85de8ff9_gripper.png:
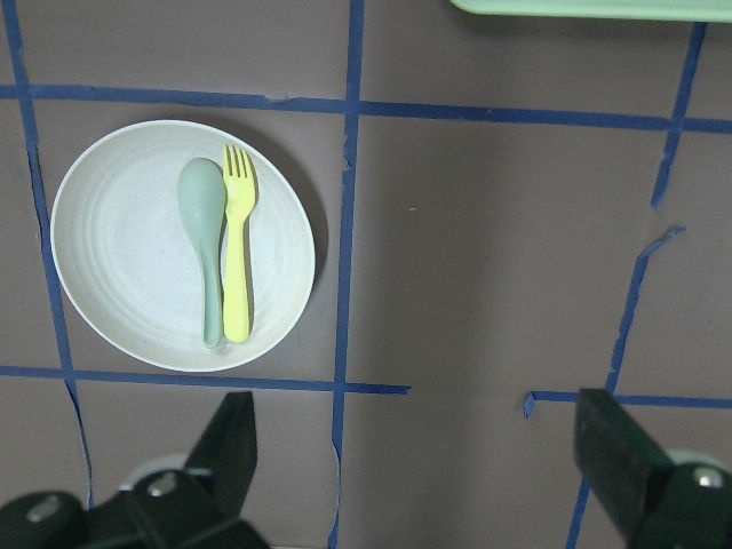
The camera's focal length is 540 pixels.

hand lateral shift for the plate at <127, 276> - Left 22 cm.
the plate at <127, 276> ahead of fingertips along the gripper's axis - 27 cm.
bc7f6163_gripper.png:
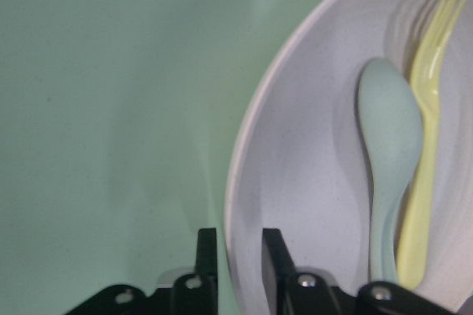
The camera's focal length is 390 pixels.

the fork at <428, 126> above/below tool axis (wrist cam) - Up 5 cm.
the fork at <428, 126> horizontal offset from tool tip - Right 10 cm.
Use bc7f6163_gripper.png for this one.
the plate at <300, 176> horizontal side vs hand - Right.
